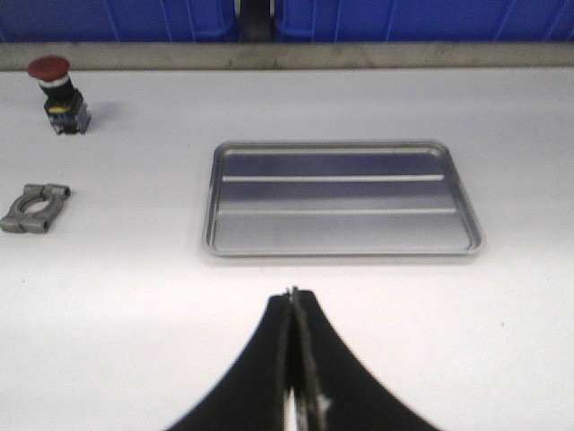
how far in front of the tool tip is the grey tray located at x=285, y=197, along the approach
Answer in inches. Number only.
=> 11.5
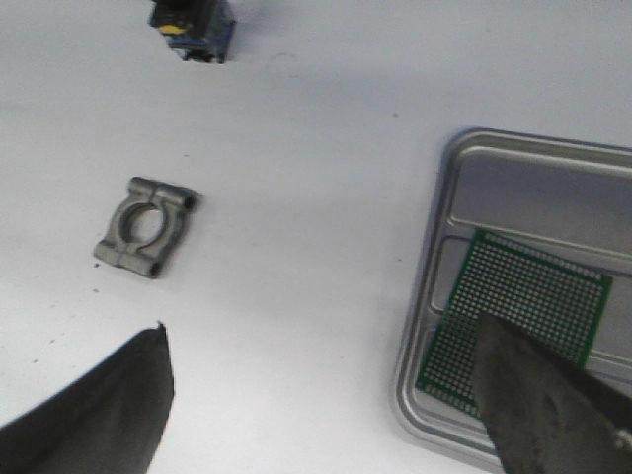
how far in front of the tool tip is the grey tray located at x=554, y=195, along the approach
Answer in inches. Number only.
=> 5.0
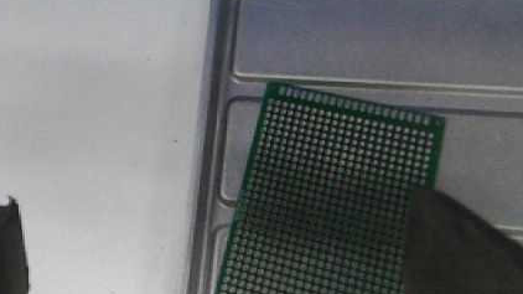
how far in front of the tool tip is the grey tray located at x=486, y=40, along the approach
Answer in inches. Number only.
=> 4.1
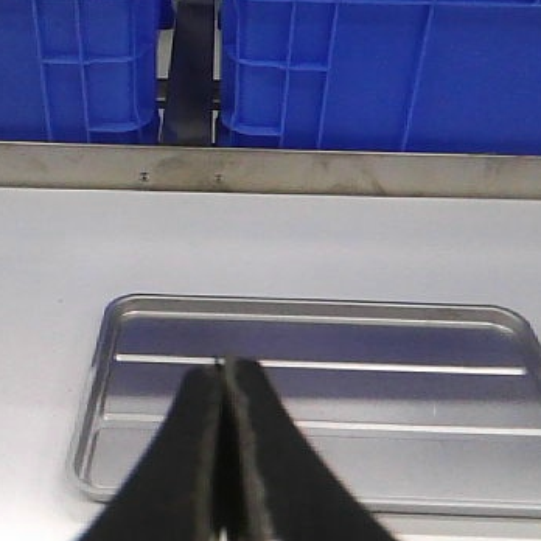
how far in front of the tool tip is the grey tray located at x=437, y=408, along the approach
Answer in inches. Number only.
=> 8.9
